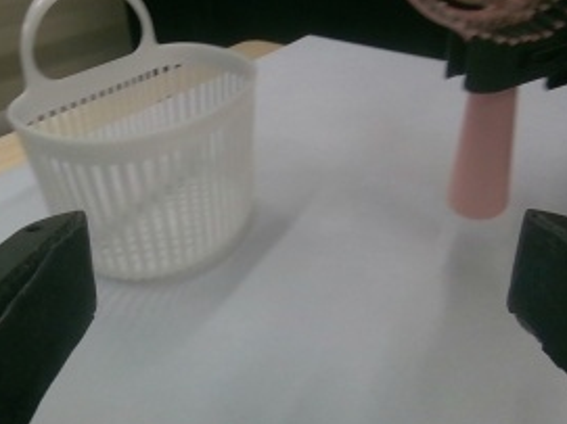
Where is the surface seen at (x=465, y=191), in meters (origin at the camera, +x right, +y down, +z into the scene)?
(0.091, -0.011, 0.235)

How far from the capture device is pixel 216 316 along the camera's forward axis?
0.763ft

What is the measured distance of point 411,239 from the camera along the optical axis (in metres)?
0.290

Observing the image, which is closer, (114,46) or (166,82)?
(166,82)

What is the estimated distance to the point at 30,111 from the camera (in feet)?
0.712

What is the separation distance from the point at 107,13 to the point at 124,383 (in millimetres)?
1742

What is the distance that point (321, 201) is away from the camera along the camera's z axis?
318 millimetres

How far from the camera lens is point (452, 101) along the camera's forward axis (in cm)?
46.7

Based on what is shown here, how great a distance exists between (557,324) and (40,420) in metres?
0.191

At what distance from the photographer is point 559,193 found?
1.115ft

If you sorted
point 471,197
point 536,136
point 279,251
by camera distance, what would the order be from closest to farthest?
point 471,197
point 279,251
point 536,136

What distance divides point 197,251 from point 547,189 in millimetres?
261

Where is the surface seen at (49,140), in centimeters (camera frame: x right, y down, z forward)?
(-10.0, -3.0, 18.6)

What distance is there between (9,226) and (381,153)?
0.915 ft

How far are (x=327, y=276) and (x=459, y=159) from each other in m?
0.093

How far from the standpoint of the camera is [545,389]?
8.31 inches

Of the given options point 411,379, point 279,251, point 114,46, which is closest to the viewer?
point 411,379

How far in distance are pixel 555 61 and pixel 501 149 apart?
46mm

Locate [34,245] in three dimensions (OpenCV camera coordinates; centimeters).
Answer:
(-4.1, 0.6, 7.3)

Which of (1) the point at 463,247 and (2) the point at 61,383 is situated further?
(1) the point at 463,247

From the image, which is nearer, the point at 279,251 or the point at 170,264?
the point at 170,264

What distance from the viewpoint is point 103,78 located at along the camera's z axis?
0.842 ft

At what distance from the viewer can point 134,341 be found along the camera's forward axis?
217 mm
